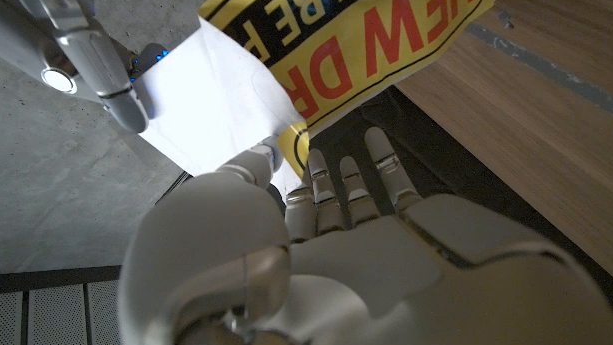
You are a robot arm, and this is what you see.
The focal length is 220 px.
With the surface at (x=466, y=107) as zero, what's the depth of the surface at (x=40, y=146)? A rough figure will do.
9 in.
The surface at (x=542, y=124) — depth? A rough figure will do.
12 in.
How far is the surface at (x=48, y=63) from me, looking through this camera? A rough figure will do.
5 in.
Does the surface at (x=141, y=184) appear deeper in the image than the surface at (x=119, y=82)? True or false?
True.
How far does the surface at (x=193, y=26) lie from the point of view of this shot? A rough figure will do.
26 in.
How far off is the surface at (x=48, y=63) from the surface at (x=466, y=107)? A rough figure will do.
21 in.
